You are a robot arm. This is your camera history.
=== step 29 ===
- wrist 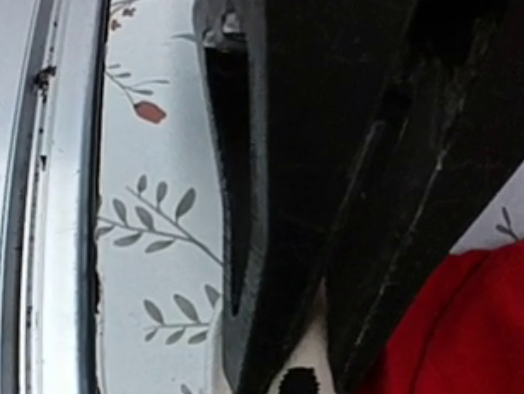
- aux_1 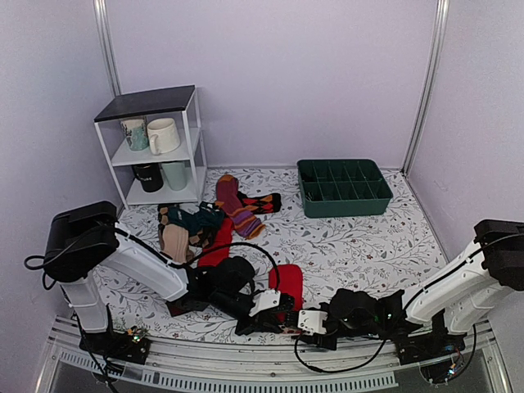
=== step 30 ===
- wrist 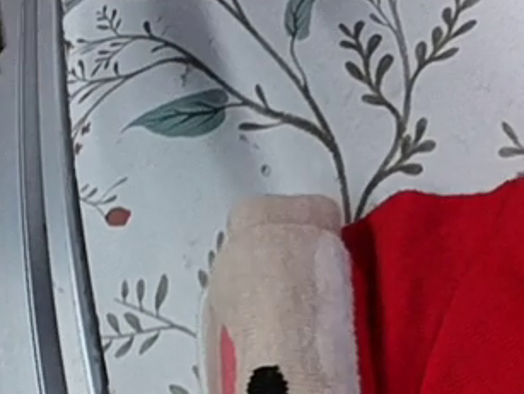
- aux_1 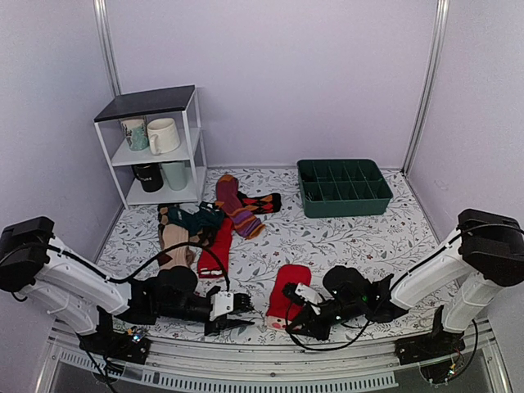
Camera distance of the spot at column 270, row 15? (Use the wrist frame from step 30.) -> 15.9 cm
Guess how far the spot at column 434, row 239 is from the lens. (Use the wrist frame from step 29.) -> 8.3 cm
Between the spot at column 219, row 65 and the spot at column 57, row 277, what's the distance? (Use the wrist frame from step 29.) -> 5.7 cm
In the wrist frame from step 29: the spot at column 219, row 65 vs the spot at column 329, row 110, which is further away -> the spot at column 219, row 65
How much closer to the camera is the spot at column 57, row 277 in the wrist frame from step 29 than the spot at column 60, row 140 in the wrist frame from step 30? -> 5.6 cm
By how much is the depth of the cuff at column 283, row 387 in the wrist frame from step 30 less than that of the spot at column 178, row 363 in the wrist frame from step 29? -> 3.7 cm
